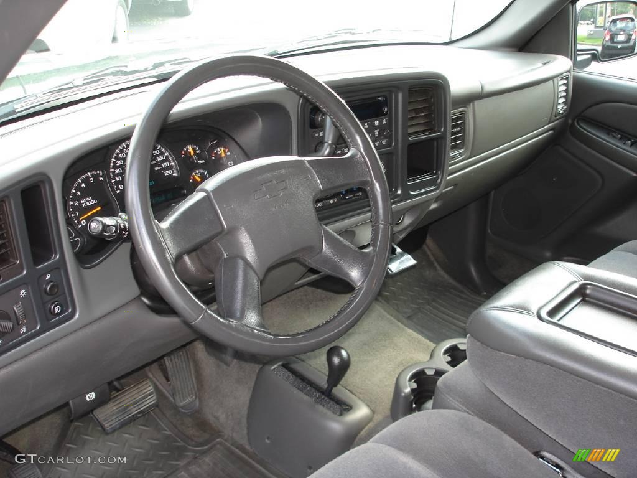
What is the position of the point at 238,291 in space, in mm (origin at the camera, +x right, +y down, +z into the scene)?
(-148, 98, 1185)

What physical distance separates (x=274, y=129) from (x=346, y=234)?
1.38 feet

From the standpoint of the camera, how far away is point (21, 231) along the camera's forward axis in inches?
44.9

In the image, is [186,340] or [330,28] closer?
[186,340]

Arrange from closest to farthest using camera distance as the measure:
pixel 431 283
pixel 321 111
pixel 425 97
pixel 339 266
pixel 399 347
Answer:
1. pixel 339 266
2. pixel 321 111
3. pixel 425 97
4. pixel 399 347
5. pixel 431 283

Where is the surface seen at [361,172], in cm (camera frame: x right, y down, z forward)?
(9, -15, 140)

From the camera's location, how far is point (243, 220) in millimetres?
1180

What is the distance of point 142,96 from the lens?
147 cm

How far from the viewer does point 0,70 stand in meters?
0.99

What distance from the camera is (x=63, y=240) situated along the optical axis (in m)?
1.21

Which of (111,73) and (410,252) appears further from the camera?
(410,252)

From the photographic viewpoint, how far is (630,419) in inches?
40.8

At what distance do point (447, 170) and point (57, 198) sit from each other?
126cm

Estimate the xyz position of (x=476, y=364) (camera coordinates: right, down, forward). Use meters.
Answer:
(0.32, 0.26, 1.30)

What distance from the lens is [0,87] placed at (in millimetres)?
1060

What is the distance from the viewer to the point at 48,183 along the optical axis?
3.77ft

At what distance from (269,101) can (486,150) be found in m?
1.13

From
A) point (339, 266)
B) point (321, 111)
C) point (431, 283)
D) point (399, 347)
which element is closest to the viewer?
point (339, 266)

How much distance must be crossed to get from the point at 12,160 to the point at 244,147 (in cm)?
58

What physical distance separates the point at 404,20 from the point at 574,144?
36.4 inches

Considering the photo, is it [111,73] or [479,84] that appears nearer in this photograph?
[111,73]

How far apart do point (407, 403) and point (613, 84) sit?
162cm

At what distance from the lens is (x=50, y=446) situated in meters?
1.88
